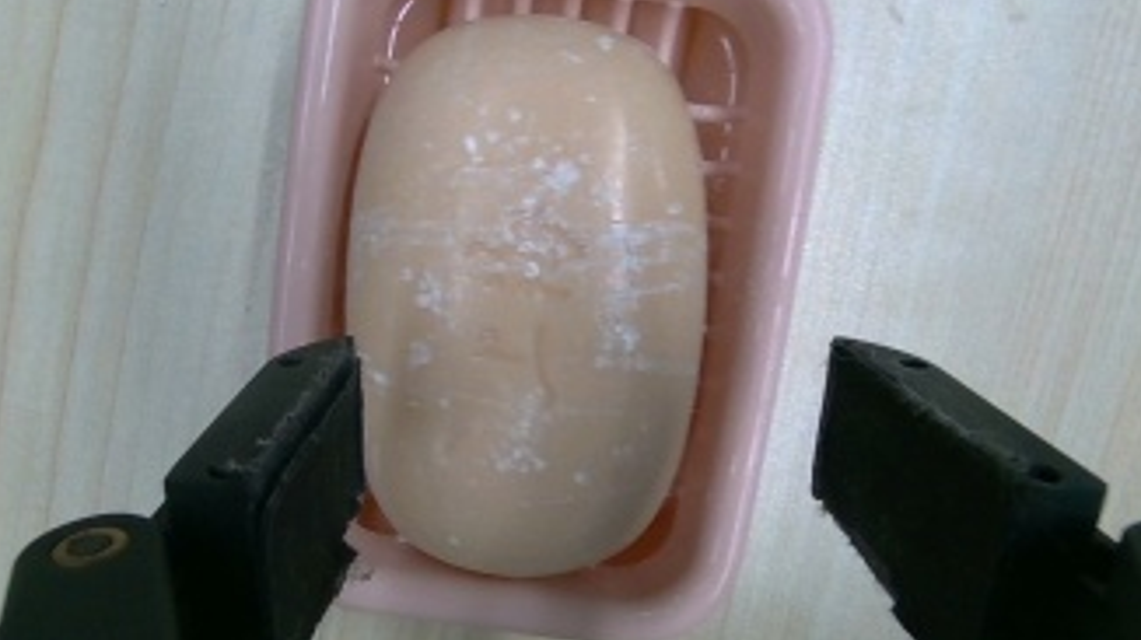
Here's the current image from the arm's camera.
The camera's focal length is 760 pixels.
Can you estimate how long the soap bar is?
3.5 inches

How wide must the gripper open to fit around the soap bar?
2.2 inches

